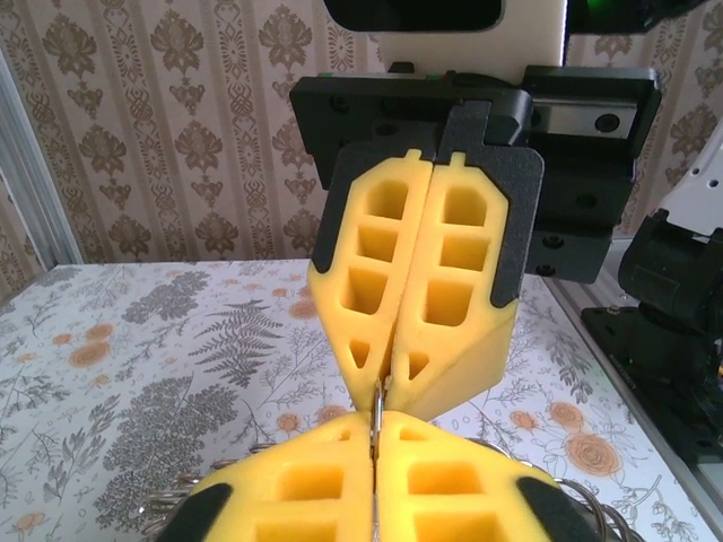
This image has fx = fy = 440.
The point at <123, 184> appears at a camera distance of 0.661 m.
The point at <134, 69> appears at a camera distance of 0.583 m.
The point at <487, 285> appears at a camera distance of 0.098 m.
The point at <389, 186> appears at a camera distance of 0.114 m.
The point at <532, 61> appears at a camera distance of 0.119 m.
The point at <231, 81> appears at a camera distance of 0.590 m.
